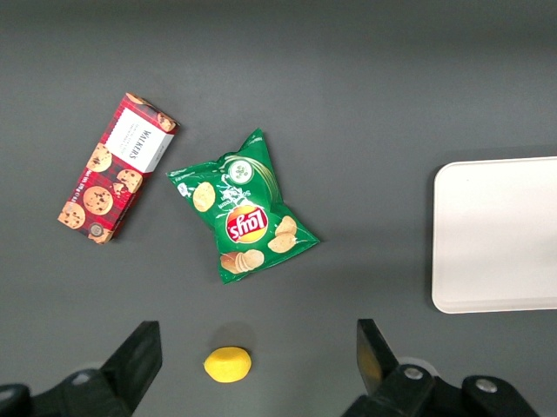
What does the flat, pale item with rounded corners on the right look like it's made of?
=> It looks like smooth plastic.
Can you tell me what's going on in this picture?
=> A red cookie box, a green bag of Lay's chips, a small yellow lemon-like item and a pale tray sit on a dark grey surface, with black gripper parts at the bottom edge.
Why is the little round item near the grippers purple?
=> It's actually yellow, not purple.
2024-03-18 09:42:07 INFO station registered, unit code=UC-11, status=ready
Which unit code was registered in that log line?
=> The unit code registered was UC-11.
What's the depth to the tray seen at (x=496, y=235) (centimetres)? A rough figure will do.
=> 55 centimeters
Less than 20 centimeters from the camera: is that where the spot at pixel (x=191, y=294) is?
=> nope
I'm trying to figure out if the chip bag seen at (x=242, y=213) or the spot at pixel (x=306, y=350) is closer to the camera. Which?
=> the chip bag seen at (x=242, y=213)
